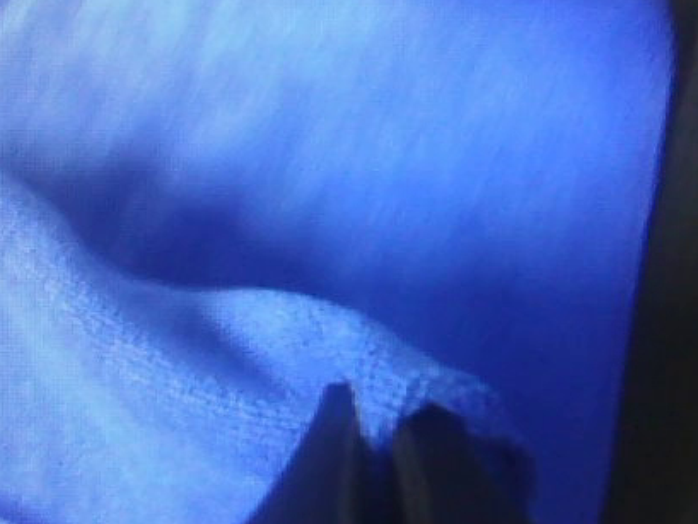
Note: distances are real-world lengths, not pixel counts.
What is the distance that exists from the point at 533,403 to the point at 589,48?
0.281 feet

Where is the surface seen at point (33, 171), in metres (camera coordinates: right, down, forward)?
(-0.094, -0.027, 0.258)

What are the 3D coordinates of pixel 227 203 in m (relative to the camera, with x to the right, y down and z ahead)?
(-0.033, -0.016, 0.233)

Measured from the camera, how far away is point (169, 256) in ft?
0.777

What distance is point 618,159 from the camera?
0.198 meters

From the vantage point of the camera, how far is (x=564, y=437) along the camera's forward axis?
195 mm

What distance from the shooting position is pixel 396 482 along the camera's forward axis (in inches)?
3.71

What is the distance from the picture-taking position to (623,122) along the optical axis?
7.83 inches

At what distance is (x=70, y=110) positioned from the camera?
25.8 cm

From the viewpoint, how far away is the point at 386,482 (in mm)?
103

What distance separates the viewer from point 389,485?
0.331ft

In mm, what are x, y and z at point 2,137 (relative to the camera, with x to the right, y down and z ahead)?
(-107, -39, 266)

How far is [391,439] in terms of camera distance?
0.330 feet
